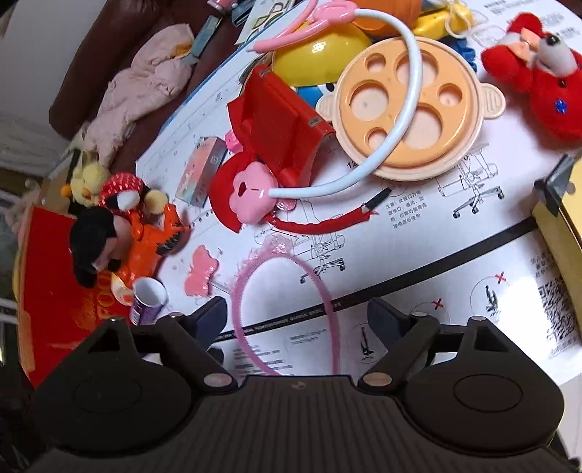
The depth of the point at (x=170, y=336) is 7.5cm.
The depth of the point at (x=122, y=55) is 76.3cm.
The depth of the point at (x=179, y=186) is 34.7cm.
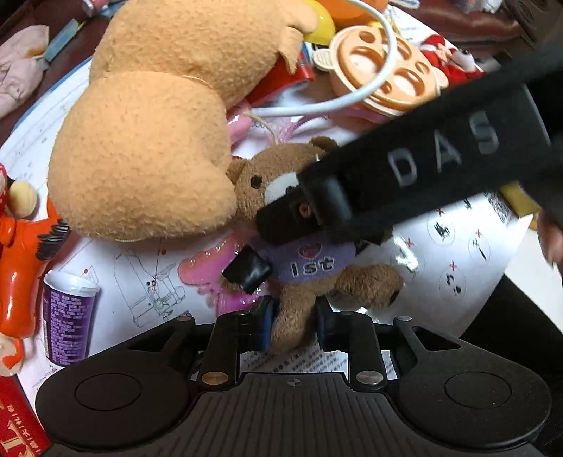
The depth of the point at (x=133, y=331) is 15.7cm.
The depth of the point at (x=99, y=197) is 8.6cm.
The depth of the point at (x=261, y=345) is 9.7cm.
